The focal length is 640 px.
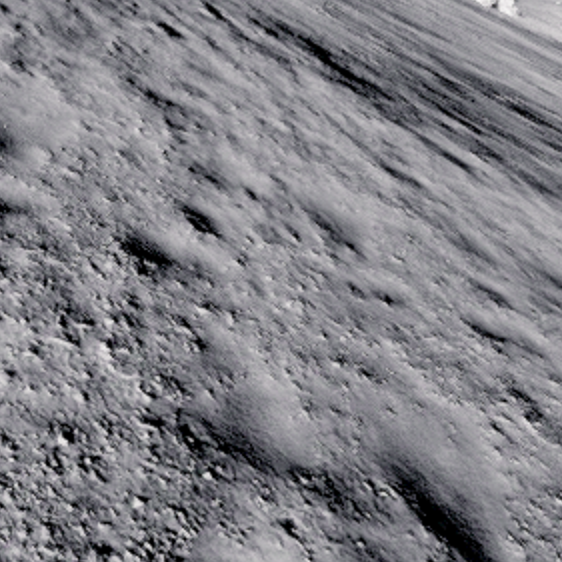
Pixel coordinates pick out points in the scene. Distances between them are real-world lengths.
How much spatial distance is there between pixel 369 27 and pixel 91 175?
20.4m

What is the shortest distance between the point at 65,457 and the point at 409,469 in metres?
2.61

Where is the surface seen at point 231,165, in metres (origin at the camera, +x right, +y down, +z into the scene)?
(-0.67, -1.62, 8.73)

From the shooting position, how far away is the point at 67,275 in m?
5.73

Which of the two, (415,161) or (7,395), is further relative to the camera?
(415,161)

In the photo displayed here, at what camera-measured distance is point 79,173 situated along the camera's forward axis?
708cm

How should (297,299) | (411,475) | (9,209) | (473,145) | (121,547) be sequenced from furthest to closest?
(473,145)
(297,299)
(9,209)
(411,475)
(121,547)

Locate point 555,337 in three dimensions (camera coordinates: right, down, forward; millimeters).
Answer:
(3566, 682, 8354)

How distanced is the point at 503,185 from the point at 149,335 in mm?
9872

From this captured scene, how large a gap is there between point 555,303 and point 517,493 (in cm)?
424

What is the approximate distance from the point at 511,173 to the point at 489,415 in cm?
924

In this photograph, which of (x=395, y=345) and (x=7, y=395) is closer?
(x=7, y=395)

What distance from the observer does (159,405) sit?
5026 millimetres

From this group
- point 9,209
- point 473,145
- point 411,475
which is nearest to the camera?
point 411,475

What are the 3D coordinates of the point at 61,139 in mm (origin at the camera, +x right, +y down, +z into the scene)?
(-2537, -1690, 7510)

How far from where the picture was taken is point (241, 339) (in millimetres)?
5949

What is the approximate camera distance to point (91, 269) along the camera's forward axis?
5.91 meters

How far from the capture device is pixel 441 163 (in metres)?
12.7

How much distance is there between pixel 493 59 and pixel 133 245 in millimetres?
31317

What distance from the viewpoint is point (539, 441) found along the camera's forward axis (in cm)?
645

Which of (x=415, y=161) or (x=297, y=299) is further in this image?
(x=415, y=161)

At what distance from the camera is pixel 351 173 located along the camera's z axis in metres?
10.3

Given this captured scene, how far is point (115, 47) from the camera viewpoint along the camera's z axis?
10.7m
